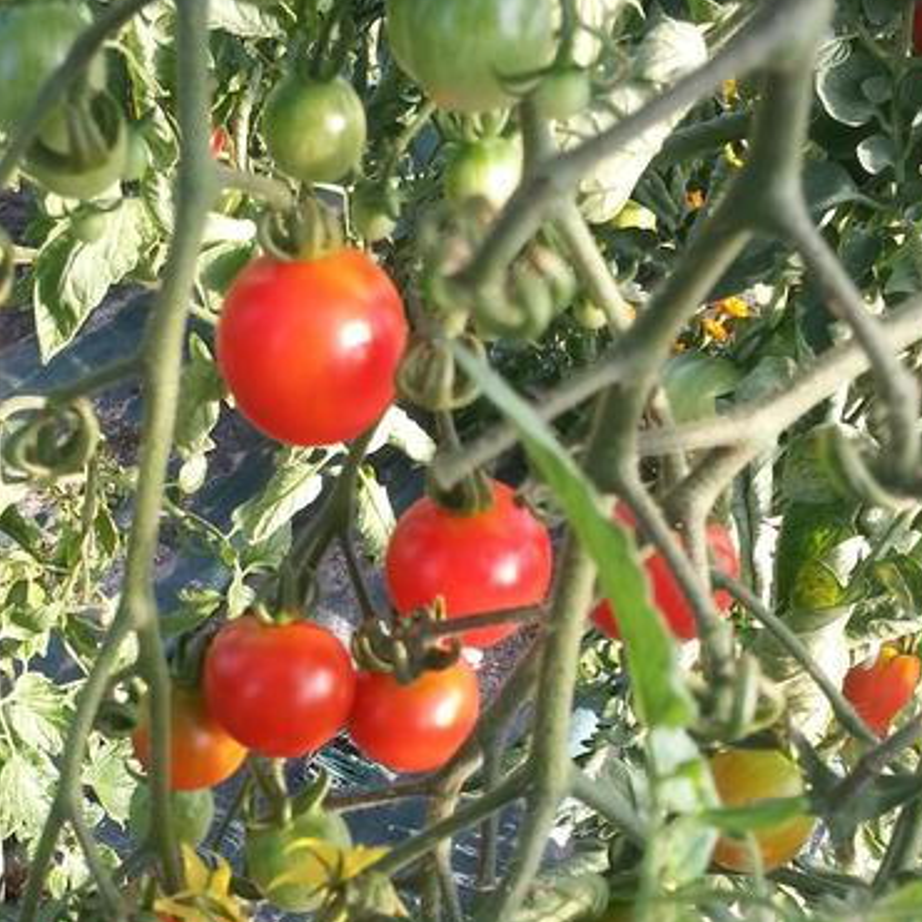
Question: Distance of the spot at pixel [337, 701] from camera < 20 centimeters? True or false?
Answer: False.

Question: Distance of the spot at pixel [327, 108] from the lens? Round it. Tell me briefly.
Answer: Roughly 37 centimeters.

Question: Depth to the small cherry tomato seen at [312, 345], please. Round it. Answer in a sentence.
Answer: It's about 36 centimeters away.

